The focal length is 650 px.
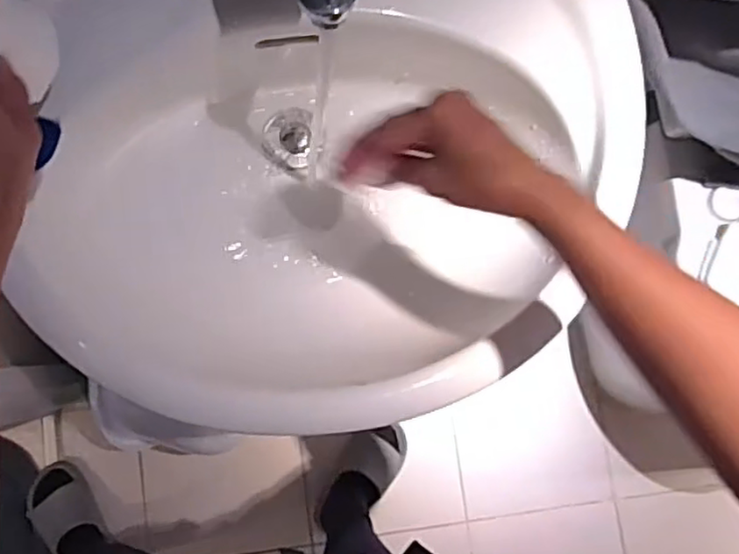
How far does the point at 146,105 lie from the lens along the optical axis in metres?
0.60

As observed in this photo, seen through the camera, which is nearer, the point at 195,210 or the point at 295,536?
the point at 195,210

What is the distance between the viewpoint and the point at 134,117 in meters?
0.59

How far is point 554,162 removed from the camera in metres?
0.60

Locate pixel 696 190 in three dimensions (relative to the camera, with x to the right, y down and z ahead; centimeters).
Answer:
(47.9, -12.9, 103.8)

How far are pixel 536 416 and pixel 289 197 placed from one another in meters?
0.94

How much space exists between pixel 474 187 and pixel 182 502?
1.07 m

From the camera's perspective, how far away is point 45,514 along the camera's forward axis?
111.7cm

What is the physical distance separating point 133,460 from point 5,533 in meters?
0.25

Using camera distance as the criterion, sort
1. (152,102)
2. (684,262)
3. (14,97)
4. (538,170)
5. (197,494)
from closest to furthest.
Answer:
1. (14,97)
2. (538,170)
3. (152,102)
4. (684,262)
5. (197,494)

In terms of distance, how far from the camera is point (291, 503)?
1.28 metres

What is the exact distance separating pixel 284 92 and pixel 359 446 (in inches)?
31.90

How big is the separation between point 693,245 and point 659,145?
161 millimetres

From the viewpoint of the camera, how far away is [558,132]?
58.6 centimetres

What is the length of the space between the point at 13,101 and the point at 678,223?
971 mm

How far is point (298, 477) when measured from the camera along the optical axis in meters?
1.28

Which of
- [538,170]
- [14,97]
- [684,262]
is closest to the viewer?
[14,97]

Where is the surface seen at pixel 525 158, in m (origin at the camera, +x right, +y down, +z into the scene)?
(0.091, -0.071, 0.402)

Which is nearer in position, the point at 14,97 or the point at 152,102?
the point at 14,97

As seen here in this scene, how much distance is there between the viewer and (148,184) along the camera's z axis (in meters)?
0.59

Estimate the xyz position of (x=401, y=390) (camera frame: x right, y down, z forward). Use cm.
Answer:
(2.3, 9.1, 53.3)

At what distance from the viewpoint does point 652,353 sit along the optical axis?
389 mm

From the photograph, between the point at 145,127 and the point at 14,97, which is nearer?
the point at 14,97
